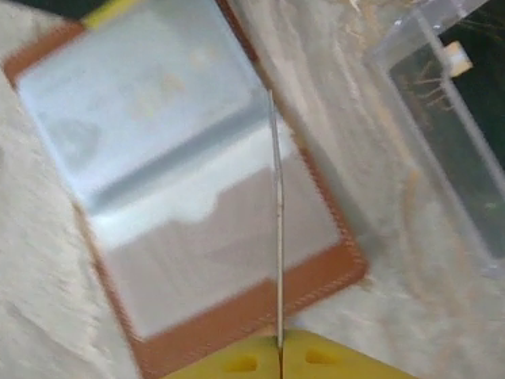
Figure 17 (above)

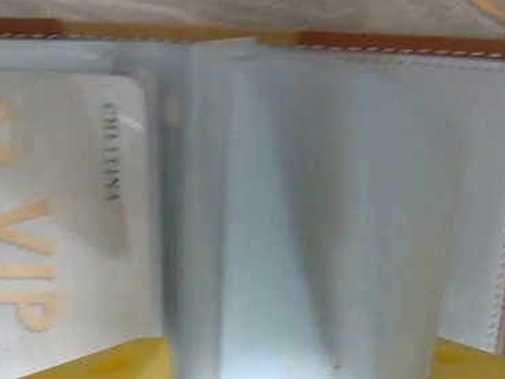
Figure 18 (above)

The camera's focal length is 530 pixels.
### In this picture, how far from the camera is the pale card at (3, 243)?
10.0 cm.

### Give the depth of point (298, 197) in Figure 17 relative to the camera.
22.5 cm.

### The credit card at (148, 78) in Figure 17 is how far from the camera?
22.2 cm.

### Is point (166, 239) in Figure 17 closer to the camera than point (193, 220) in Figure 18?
No.

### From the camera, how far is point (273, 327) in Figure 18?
10.1 cm.

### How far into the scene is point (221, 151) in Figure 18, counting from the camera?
9.3 cm.

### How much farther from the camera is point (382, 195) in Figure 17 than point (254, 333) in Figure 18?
11.8 cm.

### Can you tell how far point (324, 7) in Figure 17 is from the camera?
22.1 cm.

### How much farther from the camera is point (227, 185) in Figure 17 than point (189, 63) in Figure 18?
12.5 cm.

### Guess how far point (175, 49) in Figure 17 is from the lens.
22.0 cm.

